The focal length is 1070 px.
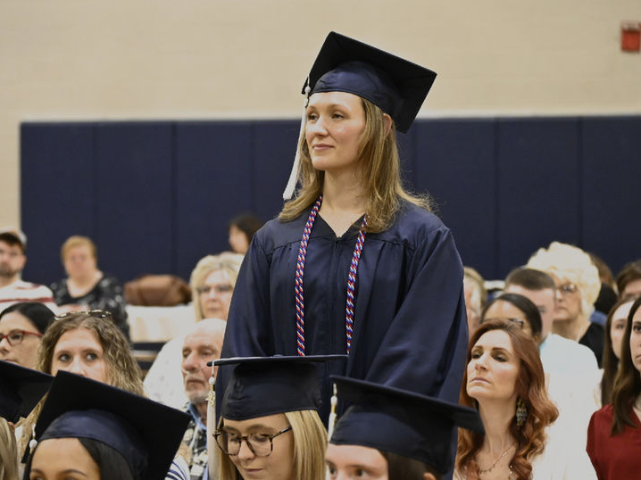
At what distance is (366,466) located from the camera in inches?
100

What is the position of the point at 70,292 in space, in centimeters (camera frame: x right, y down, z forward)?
(-217, 45, 928)

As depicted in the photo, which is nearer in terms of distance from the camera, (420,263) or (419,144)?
(420,263)

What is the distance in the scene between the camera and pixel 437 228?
3149 mm

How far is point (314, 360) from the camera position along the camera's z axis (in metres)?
3.01

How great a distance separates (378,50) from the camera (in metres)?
3.27

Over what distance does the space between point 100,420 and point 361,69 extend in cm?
131

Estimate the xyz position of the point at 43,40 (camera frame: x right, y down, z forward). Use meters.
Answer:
(-3.25, -2.34, 12.54)

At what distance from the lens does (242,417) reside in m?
3.06

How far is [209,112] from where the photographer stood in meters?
12.5

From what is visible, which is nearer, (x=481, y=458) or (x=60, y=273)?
(x=481, y=458)

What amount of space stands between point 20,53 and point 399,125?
33.3ft

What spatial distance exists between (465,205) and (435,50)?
5.84ft

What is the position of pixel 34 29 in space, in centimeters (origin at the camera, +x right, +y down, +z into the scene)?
(-336, -247, 1256)

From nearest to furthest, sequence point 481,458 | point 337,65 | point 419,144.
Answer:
point 337,65, point 481,458, point 419,144

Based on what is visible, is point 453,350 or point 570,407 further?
point 570,407

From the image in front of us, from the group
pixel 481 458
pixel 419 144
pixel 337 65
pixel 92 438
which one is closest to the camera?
pixel 92 438

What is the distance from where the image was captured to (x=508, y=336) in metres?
4.21

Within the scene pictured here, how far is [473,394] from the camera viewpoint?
411 centimetres

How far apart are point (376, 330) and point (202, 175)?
9.56m

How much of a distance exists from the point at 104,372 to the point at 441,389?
66.7 inches

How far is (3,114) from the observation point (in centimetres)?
1267

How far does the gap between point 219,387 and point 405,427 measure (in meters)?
0.83
